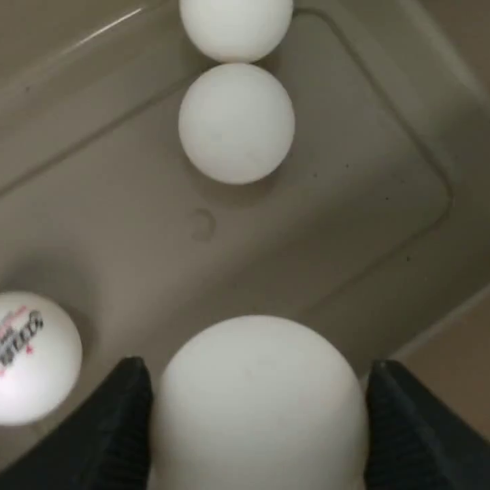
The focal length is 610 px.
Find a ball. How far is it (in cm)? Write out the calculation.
Position in the image: (15, 349)
Opposite edges: (13, 292), (13, 425)
Apparent size = 425 - 292 = 133 px
Physical size ≈ 3.9 cm
Distance = focal length * physical size / apparent size = 610 * 3.9 / 133 = 17.9 cm
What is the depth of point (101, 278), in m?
0.223
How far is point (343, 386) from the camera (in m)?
0.107
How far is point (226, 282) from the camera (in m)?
0.225
